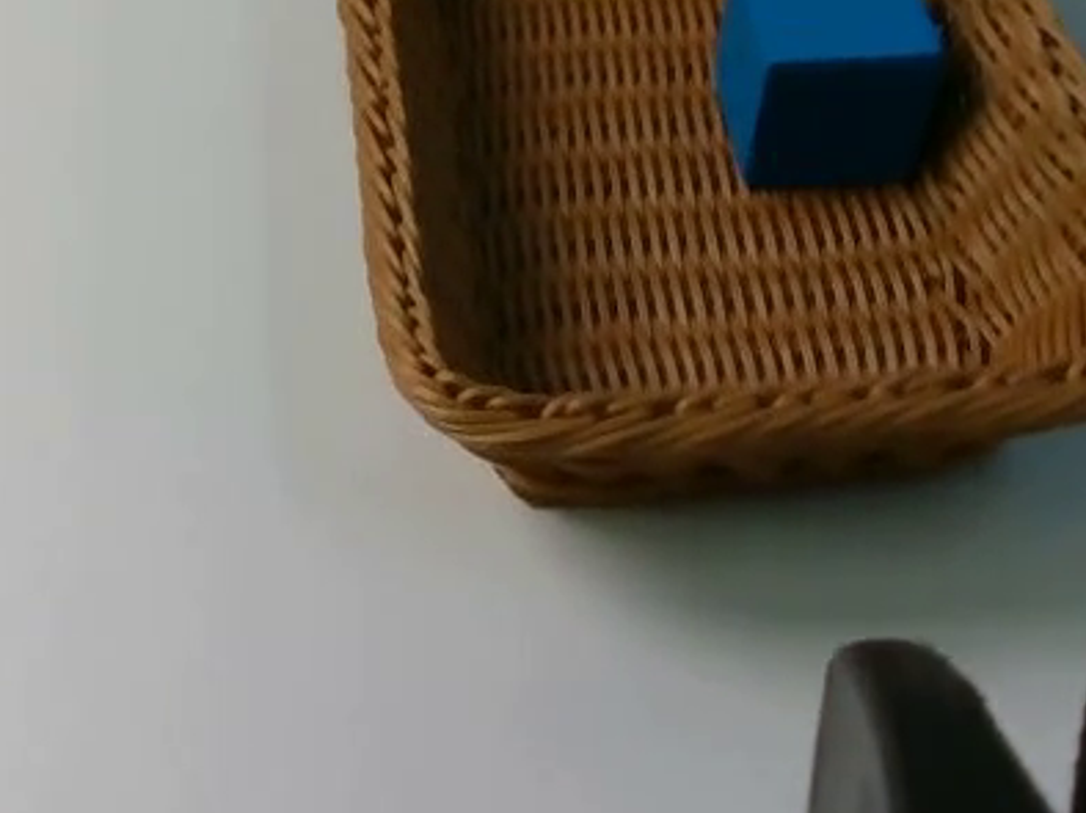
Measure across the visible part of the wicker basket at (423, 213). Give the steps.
Physical span: about 19.8 cm
Edges: (357, 137), (1075, 53)
Span in pixels = sqrt((1075 - 357)^2 + (137 - 53)^2) = 723 px
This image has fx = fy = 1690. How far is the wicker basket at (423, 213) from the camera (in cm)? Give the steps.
Distance from the camera = focal length * physical span / span in pixels = 1690 * 19.8 / 723 = 46.3 cm
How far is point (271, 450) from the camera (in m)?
0.473
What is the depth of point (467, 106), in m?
0.544
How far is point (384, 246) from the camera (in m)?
0.435
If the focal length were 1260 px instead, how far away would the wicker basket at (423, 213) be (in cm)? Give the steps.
Distance from the camera = focal length * physical span / span in pixels = 1260 * 19.8 / 723 = 34.5 cm
